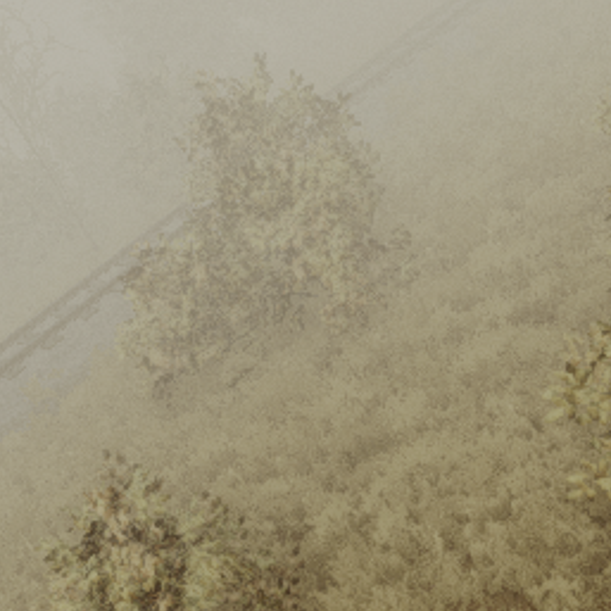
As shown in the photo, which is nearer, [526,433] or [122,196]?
[526,433]

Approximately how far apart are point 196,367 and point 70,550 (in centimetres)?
468

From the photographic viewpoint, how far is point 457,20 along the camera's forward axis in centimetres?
2394

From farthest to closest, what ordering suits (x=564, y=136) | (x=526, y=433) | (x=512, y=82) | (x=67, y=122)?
(x=67, y=122) → (x=512, y=82) → (x=564, y=136) → (x=526, y=433)

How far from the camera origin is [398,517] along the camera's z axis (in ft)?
23.5

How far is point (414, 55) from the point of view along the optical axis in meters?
22.7

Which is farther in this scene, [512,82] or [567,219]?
[512,82]

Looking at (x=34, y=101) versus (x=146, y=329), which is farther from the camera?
(x=34, y=101)

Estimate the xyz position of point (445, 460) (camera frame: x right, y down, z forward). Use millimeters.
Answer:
(1400, 1583, 7525)

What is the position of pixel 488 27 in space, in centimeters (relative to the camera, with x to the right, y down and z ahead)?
(471, -686, 2237)

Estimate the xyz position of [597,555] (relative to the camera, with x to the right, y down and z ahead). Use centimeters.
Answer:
(242, 209, 611)

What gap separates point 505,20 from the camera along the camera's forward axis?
21.8 metres

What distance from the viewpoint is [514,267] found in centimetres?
1043

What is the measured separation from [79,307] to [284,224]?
24.5 ft

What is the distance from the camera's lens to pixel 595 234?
33.4 feet

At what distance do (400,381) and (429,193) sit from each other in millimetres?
6006

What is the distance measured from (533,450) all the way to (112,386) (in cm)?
764

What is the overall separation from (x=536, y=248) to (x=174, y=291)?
5090 millimetres

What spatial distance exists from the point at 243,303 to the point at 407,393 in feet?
11.4

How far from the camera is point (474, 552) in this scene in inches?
261

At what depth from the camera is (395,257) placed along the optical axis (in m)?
12.4

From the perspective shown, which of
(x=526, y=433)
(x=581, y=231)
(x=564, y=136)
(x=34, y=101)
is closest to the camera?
(x=526, y=433)
